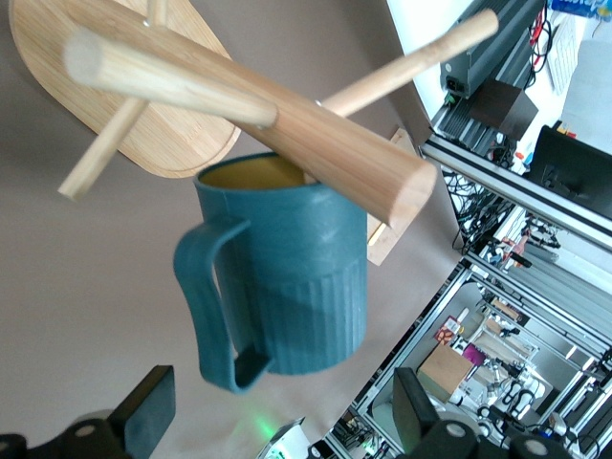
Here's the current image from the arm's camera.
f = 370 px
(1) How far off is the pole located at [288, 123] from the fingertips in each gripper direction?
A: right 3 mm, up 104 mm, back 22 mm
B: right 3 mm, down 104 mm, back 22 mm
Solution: A
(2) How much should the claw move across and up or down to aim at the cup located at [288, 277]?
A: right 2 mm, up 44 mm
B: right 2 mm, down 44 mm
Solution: A
